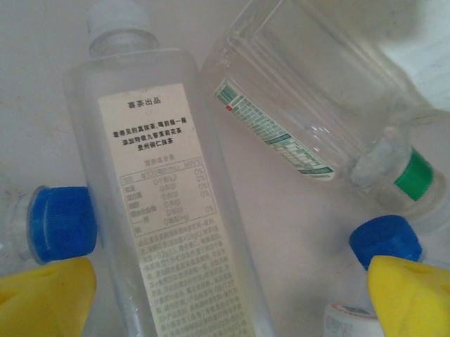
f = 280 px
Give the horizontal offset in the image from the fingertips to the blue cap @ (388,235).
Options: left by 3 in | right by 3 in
right by 3 in
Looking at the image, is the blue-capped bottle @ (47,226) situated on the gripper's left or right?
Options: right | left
left
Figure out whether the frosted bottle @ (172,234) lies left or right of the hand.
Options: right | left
left
